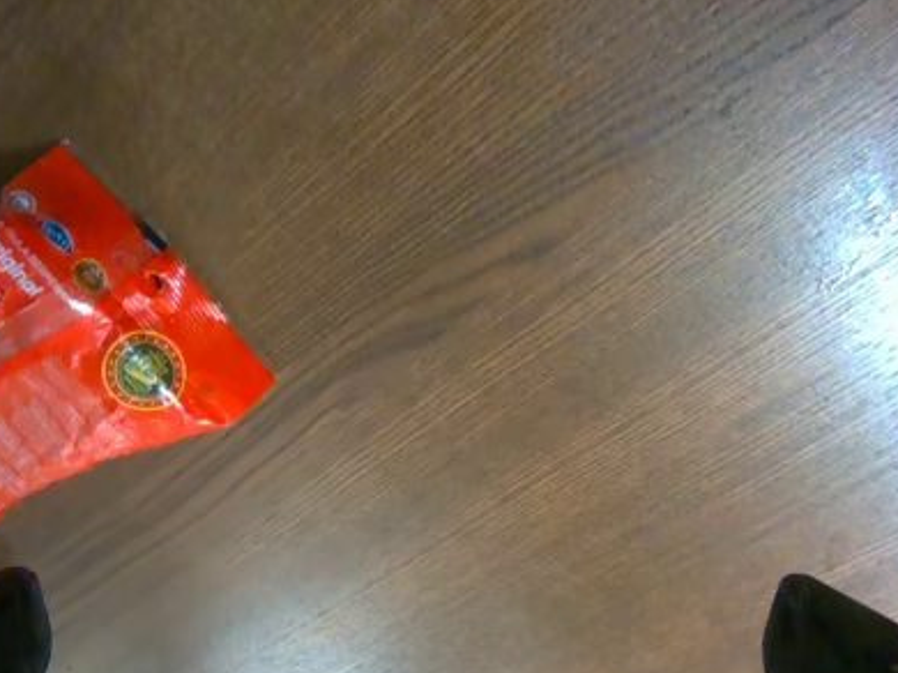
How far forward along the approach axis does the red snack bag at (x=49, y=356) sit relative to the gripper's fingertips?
The red snack bag at (x=49, y=356) is 157 millimeters ahead.
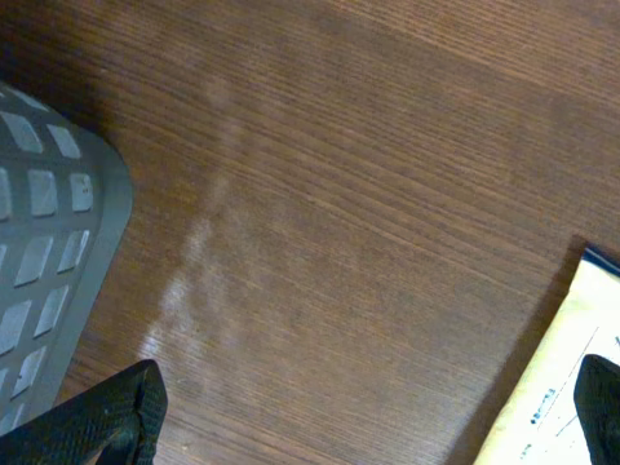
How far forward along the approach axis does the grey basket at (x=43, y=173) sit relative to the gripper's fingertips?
The grey basket at (x=43, y=173) is 97 millimeters ahead.
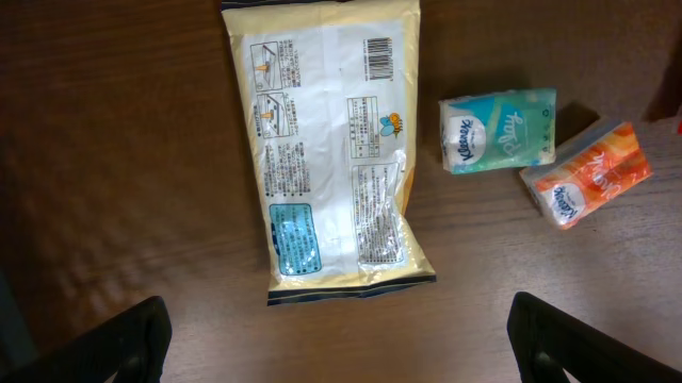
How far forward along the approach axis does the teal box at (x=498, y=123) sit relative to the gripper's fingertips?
The teal box at (x=498, y=123) is 163 millimeters ahead.
